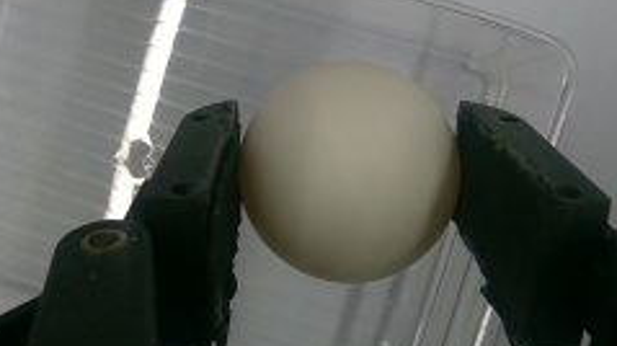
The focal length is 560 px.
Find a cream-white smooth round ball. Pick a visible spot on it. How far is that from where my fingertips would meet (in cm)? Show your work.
Where the fingertips would meet: pixel (347, 148), depth ≈ 11.4 cm
Cream-white smooth round ball: pixel (349, 156), depth ≈ 8.9 cm
Forward = object depth − fingertip depth = 8.9 − 11.4 = -2.5 cm
Right of the fingertips ≈ -0.2 cm
Down from the fingertips ≈ 0.0 cm
Total distance = √(forward² + right² + down²) = √((-2.5)² + (-0.2)² + 0.0²) = 2.5 cm
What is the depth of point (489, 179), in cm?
8.7
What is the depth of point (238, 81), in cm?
23.4
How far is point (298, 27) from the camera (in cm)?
23.0
